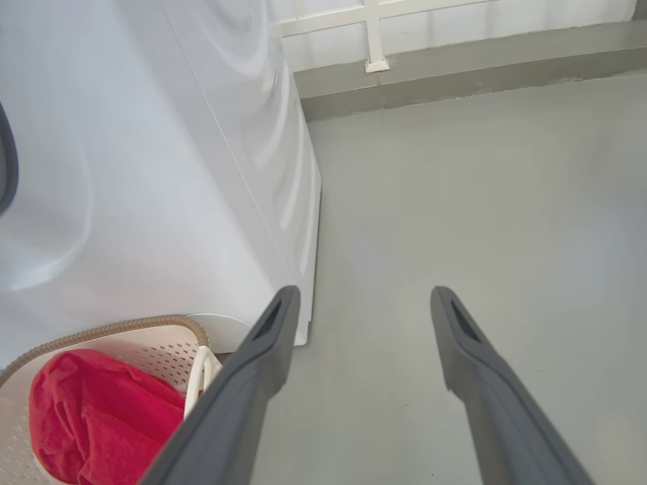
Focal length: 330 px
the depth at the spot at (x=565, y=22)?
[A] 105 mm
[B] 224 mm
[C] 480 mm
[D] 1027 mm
[D] 1027 mm
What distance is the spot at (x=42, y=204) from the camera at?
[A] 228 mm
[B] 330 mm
[B] 330 mm
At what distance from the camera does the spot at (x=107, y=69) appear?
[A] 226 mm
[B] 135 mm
[A] 226 mm
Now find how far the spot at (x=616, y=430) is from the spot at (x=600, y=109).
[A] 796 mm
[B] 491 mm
[A] 796 mm
